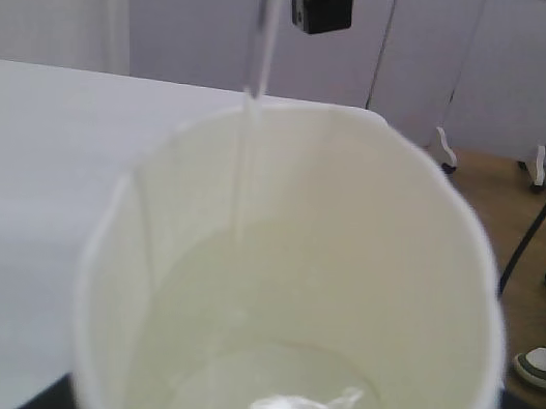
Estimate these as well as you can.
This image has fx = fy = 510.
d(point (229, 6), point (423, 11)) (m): 0.52
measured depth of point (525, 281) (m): 1.28
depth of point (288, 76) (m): 1.39
